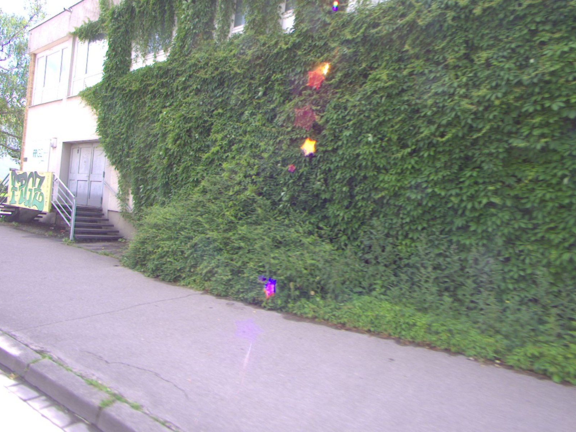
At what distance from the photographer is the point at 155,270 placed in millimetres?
6484

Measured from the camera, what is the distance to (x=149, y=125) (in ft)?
32.5

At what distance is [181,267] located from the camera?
6268 millimetres

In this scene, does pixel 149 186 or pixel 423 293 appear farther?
pixel 149 186

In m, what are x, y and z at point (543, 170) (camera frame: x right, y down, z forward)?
(3.26, -0.56, 4.68)

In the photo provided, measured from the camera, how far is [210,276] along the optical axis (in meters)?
5.95

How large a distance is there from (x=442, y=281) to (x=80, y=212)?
417 inches

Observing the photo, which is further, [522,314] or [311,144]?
[311,144]

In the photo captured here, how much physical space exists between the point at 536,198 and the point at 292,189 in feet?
12.0

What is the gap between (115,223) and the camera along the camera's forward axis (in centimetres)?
1115

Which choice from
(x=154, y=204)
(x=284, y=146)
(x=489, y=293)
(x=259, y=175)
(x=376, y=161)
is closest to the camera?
(x=489, y=293)

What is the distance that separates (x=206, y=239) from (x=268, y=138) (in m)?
2.36

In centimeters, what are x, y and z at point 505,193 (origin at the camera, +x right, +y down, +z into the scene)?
(295, -29, 496)

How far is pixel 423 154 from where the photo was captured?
5530mm

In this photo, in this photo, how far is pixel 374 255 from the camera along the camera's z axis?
5.64m

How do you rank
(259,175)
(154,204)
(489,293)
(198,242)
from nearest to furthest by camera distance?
(489,293) → (198,242) → (259,175) → (154,204)

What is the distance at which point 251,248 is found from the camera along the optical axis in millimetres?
5896

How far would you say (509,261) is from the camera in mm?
5020

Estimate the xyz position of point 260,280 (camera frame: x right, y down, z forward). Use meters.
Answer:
(-0.42, 0.94, 5.34)

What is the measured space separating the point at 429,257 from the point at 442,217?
2.20 feet

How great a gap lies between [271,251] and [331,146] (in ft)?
6.82

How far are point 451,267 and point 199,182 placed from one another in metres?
5.36

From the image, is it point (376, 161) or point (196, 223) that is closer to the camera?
point (376, 161)
